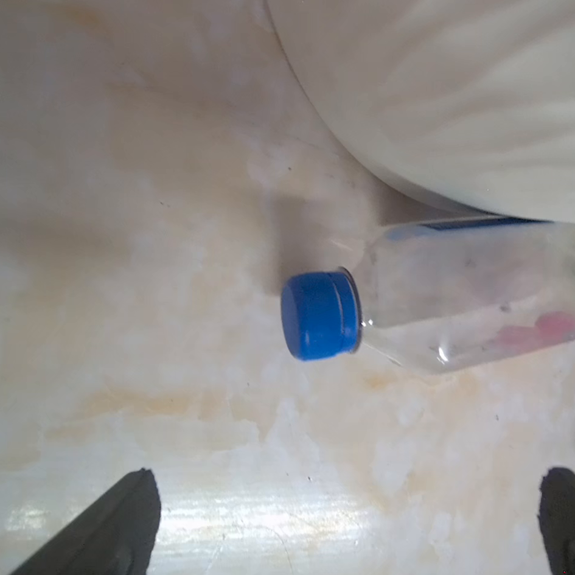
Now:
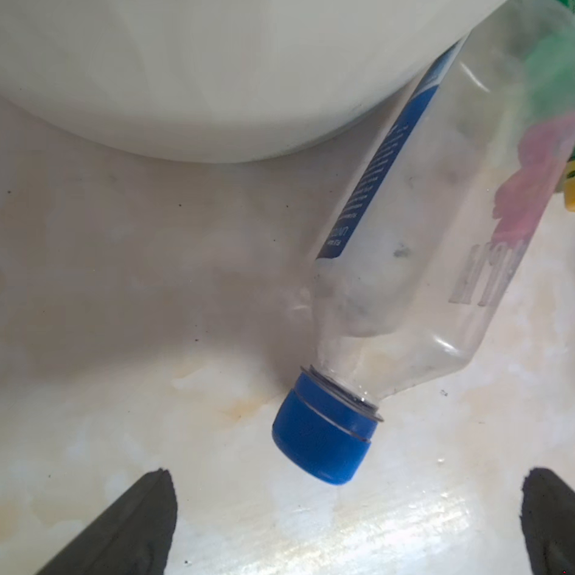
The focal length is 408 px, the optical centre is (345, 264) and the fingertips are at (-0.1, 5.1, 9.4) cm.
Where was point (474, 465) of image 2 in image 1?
[497, 477]
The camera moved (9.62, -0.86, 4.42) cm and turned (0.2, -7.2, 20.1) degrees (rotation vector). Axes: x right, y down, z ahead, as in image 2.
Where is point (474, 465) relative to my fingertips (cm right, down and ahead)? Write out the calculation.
Same point in image 1: (497, 477)
Lens distortion: small
Corrected for the turn = (497, 477) rotated by (-0.2, 7.2, -20.1) degrees = (629, 414)
Shift in x = 629 - 474 = 155 px
Pixels from centre = 629 - 345 = 284 px
Depth = (focal length · move right - pixels from centre · move ahead) / shift = (408 · 9.62 - 284 · 4.42) / 155 = (3924.96 - 1255.28) / 155 = 2669.68 / 155 = 17.2 cm
Right of the camera ≈ 5.5 cm
Down from the camera ≈ 7.9 cm
Offset = (right, down, depth) - fingertips = (5.5, 7.9, 17.2) - (-0.1, 5.1, 9.4) = (5.6, 2.8, 7.8) cm
Would closing now pinch that exact spot? no
